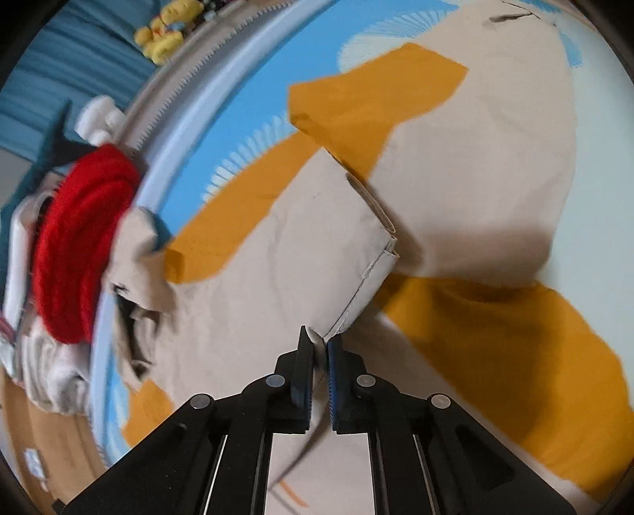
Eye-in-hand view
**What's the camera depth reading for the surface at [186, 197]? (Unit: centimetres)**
32.9 centimeters

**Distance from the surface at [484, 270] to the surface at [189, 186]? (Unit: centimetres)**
39.2 centimeters

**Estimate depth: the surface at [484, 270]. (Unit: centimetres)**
11.0 centimeters

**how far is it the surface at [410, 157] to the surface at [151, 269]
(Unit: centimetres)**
27.1 centimeters

